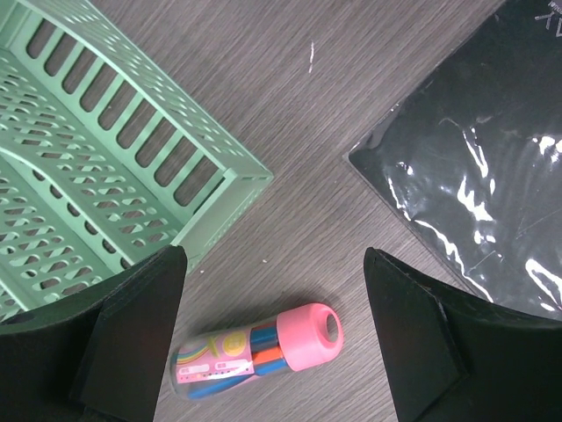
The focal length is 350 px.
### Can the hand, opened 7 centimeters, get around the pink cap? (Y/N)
Y

